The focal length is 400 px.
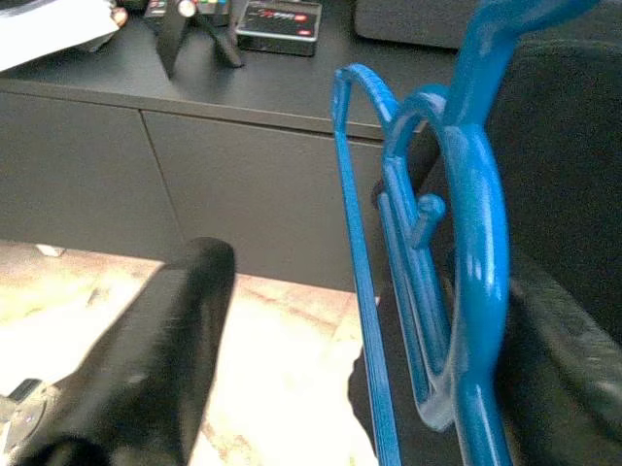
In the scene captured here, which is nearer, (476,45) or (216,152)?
(476,45)

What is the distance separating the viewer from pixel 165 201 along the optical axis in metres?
0.520

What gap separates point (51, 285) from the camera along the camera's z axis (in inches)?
33.85

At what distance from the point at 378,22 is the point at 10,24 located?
380 mm

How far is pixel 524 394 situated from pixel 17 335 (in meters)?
0.993

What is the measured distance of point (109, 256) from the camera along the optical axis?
906mm

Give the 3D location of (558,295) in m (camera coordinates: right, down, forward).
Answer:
(0.041, 0.010, 0.067)

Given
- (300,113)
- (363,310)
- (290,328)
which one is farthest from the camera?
(290,328)

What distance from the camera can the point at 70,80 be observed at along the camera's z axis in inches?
15.56

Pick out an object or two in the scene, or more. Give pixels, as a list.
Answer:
- hanger (456, 252)

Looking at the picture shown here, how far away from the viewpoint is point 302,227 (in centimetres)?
52.4

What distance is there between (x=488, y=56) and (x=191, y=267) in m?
0.064

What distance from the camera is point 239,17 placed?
48.4cm

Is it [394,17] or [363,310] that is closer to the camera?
[363,310]

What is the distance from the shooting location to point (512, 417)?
2.58 inches

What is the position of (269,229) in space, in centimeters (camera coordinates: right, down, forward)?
(-6.3, -0.6, 53.8)

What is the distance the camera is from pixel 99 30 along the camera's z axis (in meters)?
0.404

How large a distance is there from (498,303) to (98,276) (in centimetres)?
96.9
